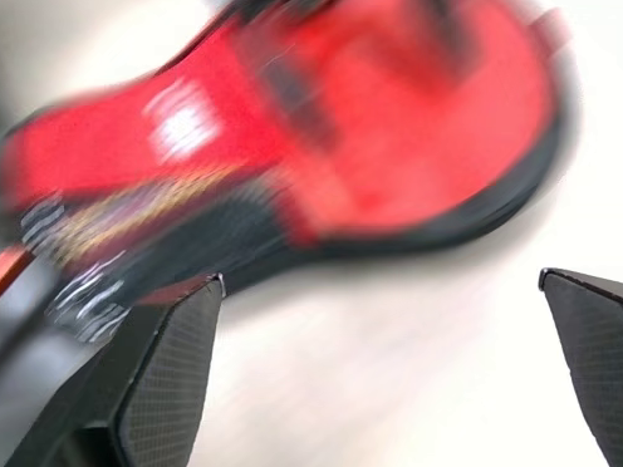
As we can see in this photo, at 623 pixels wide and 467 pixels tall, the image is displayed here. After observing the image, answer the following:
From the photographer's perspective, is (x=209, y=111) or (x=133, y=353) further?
(x=209, y=111)

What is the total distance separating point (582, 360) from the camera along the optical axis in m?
0.09

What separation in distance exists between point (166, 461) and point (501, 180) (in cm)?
19.9

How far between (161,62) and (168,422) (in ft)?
0.79

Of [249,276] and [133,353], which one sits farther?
[249,276]

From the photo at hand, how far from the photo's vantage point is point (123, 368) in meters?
0.07

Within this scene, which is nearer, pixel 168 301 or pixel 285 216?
pixel 168 301

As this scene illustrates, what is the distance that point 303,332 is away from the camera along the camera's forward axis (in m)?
0.23

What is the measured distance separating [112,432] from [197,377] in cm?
3.0

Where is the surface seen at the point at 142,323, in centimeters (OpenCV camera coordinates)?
(-2.5, 1.4, 7.5)

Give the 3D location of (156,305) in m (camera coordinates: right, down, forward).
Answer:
(-0.025, 0.012, 0.080)

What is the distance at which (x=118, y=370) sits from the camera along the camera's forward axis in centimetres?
6.6

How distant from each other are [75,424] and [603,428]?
0.265 feet

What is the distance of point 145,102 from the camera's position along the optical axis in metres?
0.25

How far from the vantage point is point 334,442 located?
0.691 ft

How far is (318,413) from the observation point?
215mm

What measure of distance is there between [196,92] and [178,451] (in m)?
0.20

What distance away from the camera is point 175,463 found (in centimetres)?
7.6

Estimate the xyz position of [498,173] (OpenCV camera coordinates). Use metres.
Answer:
(0.086, -0.028, 0.226)

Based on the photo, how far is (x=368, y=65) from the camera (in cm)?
24.5

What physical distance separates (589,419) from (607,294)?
0.079 ft
